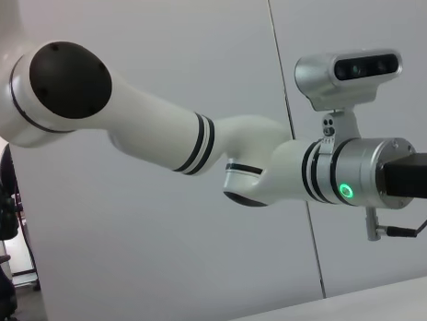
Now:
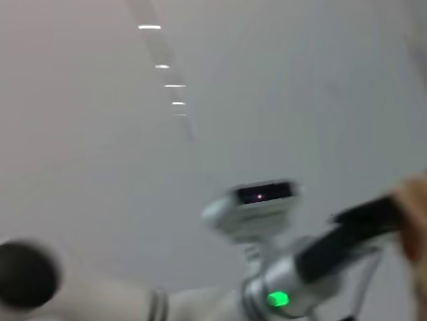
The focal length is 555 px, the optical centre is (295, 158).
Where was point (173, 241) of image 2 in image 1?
[221, 117]
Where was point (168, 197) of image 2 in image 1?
[222, 71]
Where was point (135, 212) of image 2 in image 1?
[186, 81]
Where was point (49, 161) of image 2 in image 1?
[104, 12]
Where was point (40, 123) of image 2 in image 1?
out of view
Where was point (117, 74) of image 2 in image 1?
out of view
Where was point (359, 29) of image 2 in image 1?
out of view
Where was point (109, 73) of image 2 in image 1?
out of view
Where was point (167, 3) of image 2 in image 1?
out of view
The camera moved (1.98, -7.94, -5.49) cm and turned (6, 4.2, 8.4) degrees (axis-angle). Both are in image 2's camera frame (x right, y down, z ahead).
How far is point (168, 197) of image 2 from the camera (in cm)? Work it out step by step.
In image 1: (222, 71)
Lens distortion: small
Corrected for the turn = (222, 71) rotated by (-6, -4.2, -8.4) degrees = (173, 143)
Disparity in y = 143 - 197 = -54 px
Pixels from centre = 143 - 158 = -15 px
Depth = (focal length * move down - pixels from centre * move ahead) / disparity = (555 * (-7.94) - (-15) * (-5.49)) / (-54) = (-4406.7 - 82.35) / (-54) = -4489.05 / (-54) = 83.1 cm
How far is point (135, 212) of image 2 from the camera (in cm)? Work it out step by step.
In image 1: (186, 81)
Lens distortion: small
Corrected for the turn = (186, 81) rotated by (-6, -4.2, -8.4) degrees = (138, 158)
Disparity in y = 158 - 212 = -54 px
Pixels from centre = 158 - 158 = 0 px
Depth = (focal length * move down - pixels from centre * move ahead) / disparity = (555 * (-7.94) - 0 * (-5.49)) / (-54) = (-4406.7 - 0) / (-54) = -4406.7 / (-54) = 81.6 cm
